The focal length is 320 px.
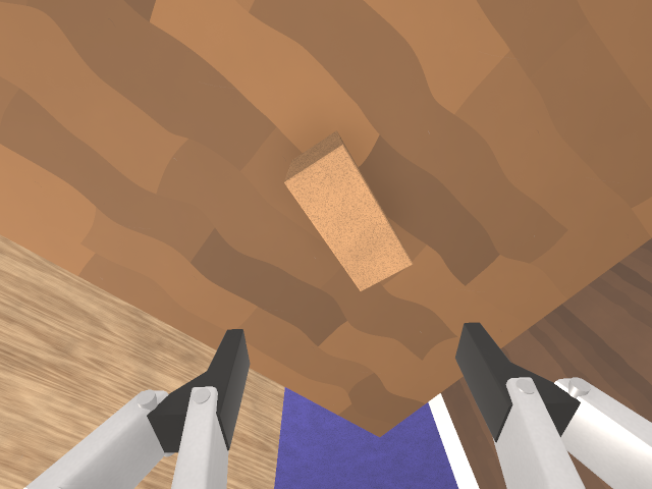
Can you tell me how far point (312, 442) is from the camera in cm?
145.4

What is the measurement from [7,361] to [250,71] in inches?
21.59

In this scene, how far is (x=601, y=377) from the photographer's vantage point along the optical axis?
1.605 feet

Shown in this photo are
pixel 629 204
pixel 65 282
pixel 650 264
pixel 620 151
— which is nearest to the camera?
pixel 620 151

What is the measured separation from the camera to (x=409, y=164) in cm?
27.9

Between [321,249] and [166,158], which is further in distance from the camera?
[321,249]

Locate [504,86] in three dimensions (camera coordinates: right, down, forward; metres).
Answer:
(0.142, -0.126, 0.254)

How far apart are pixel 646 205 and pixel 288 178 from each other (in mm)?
338

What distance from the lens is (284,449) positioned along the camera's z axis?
1471 mm

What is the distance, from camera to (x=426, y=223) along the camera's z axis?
11.98 inches

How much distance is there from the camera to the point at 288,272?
1.063 feet

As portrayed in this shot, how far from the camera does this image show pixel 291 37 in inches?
9.30

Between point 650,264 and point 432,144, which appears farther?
point 650,264

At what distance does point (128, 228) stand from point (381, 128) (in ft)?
0.81

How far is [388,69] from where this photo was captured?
0.811 ft

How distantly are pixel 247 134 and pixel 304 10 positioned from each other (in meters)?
0.10

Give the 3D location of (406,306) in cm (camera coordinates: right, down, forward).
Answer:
(8.7, 6.7, 34.6)

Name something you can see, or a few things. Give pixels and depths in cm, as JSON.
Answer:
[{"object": "box", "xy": [346, 212], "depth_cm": 21.8}]
